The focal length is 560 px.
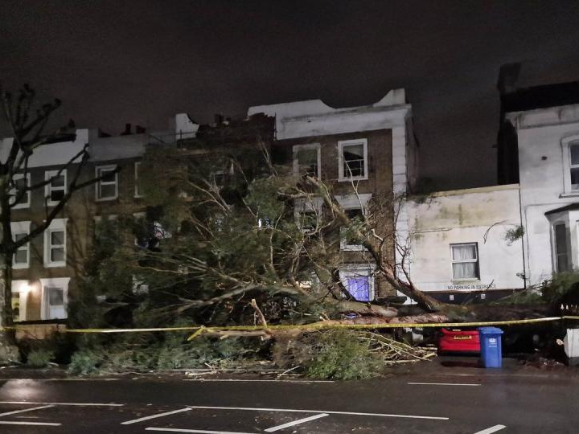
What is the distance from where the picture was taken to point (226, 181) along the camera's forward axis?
1798 cm

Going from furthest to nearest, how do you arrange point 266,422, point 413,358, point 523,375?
point 413,358, point 523,375, point 266,422

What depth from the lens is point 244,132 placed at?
20734 mm

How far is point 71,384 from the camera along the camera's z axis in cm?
1222

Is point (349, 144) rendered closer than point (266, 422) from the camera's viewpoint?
No

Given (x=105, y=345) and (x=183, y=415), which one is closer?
(x=183, y=415)

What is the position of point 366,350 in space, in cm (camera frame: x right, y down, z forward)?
(159, 275, 1141)

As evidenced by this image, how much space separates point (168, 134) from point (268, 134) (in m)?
4.61

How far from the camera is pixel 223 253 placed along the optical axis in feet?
45.6

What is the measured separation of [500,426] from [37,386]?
9628mm

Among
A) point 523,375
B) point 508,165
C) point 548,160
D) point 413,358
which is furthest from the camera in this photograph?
point 508,165

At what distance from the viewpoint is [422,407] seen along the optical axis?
7991 mm

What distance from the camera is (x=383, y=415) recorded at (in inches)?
298

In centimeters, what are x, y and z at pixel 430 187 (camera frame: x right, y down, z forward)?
(489, -102, 1902)

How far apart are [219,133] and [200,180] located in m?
4.47

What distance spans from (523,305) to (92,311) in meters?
11.6

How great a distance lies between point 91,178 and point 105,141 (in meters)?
1.67

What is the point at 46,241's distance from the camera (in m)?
24.4

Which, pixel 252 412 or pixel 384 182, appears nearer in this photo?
pixel 252 412

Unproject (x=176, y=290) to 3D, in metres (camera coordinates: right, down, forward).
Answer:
(-3.07, 2.01, 15.38)

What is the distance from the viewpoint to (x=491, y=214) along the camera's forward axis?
58.3ft

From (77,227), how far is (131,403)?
16.4 metres

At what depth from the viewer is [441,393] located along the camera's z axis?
905 centimetres
